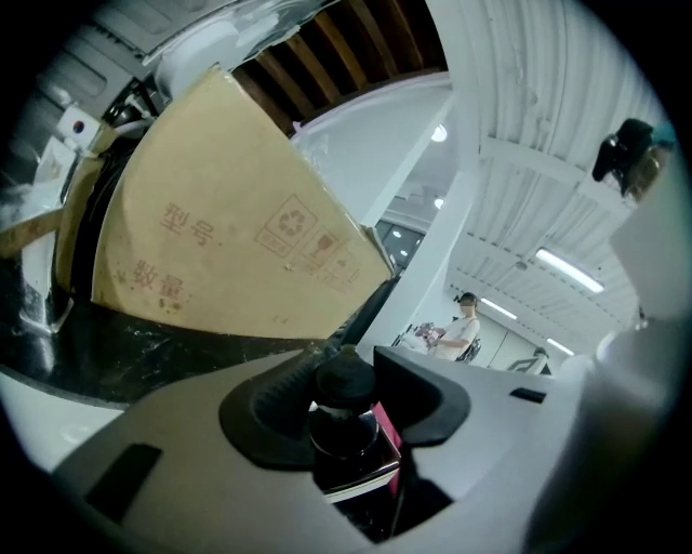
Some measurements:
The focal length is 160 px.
I'd like to know which is nearer the camera: the point at x=476, y=239 or the point at x=308, y=226.
a. the point at x=308, y=226
b. the point at x=476, y=239
a
Along the viewing direction, how far away is the point at x=260, y=285?
a. 4.4 cm
b. 9.6 cm
c. 20.8 cm
d. 2.0 cm
c
Okay, how far behind the point at x=425, y=360 does the point at x=209, y=237 sit?
a. 6.7 cm
b. 3.6 cm
a
Give me the direct distance from the point at x=468, y=281 to the point at x=476, y=239.
a. 149.5 cm
b. 209.6 cm
b
Depth of the point at x=441, y=223 from the viewer?
a. 130.8 cm
b. 18.3 cm
c. 35.2 cm
d. 67.9 cm
a
Report the point-to-point distance between the point at x=209, y=237 and the point at x=260, y=285.
a. 9.1 cm
b. 62.4 cm
c. 32.9 cm
d. 17.3 cm
a
What's the depth of the point at x=468, y=281 in this frame?
a. 399.3 cm
b. 811.4 cm
a
